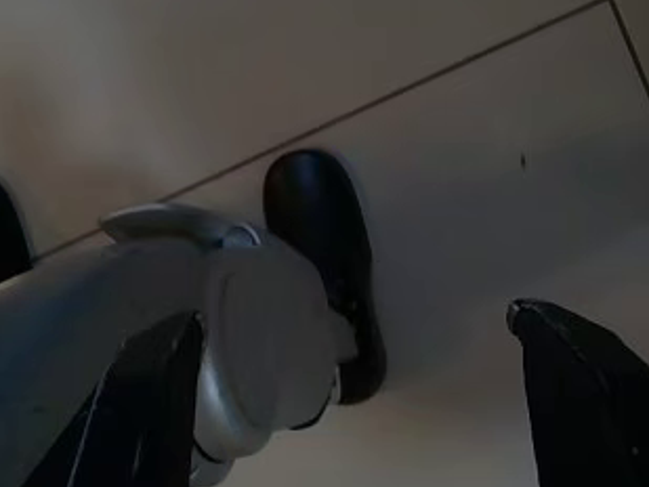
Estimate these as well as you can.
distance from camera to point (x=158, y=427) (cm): 8.8
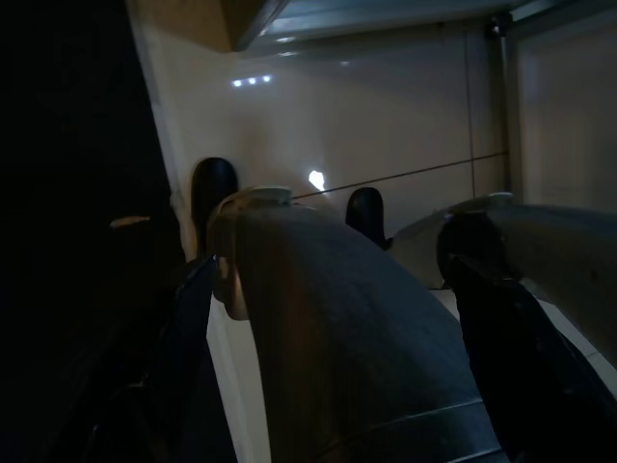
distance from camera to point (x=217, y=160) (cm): 59.7
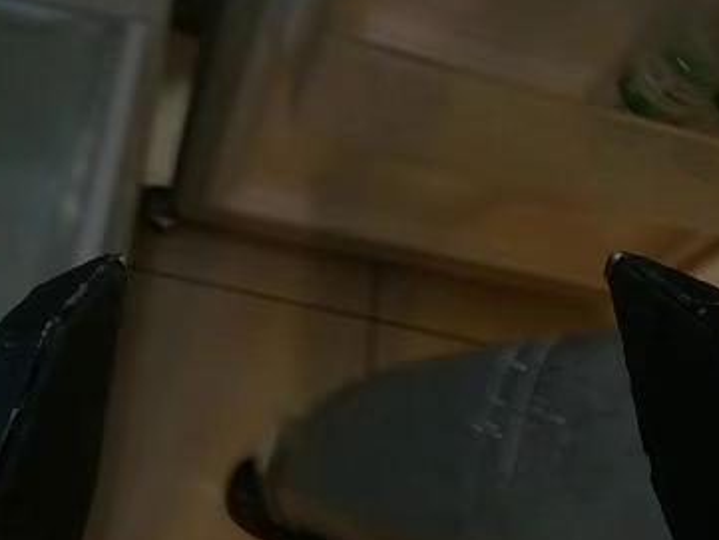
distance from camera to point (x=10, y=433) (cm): 7.3
